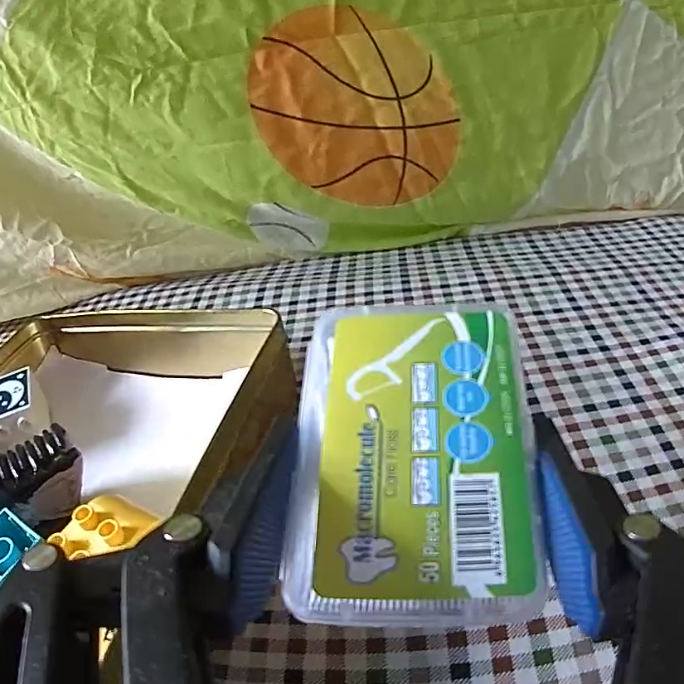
> open gripper how much for the green label at (424, 458)? [m] Return JSON.
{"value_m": 0.043}
> What distance is the green label at (424, 458) from the camera at? [m] Return JSON.
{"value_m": 0.100}
